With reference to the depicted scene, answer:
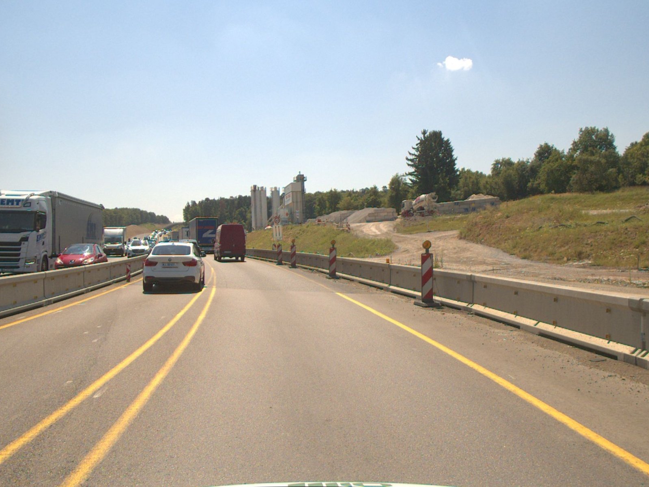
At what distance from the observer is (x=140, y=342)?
10124 millimetres

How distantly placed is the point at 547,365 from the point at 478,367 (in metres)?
0.90

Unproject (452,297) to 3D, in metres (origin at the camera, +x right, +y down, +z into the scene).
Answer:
(2.95, 1.18, 15.28)

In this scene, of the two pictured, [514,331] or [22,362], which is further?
[514,331]

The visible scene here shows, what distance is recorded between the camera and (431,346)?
9614 millimetres

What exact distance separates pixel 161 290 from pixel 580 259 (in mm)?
28765

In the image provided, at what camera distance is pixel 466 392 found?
6681 millimetres

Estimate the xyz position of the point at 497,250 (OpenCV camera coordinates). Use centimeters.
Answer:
(1305, 47, 4989)

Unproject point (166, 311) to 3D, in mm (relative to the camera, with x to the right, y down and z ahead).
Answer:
(-3554, 1465, 14622)

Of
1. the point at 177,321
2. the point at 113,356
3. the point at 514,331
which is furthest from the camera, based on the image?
the point at 177,321

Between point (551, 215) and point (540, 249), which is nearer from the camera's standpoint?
point (540, 249)

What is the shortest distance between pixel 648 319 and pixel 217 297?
12.3 metres

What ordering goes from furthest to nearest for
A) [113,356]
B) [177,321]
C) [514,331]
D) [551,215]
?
[551,215], [177,321], [514,331], [113,356]

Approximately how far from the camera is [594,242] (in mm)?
41367

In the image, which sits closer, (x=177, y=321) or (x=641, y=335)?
(x=641, y=335)

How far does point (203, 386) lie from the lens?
7.00 metres

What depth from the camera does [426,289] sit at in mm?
15656

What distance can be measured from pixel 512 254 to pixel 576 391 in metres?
42.0

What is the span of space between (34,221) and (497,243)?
34.2 metres

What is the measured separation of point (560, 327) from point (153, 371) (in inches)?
242

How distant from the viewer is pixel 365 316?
13367mm

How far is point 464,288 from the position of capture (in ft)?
48.3

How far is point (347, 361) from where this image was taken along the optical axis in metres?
8.42
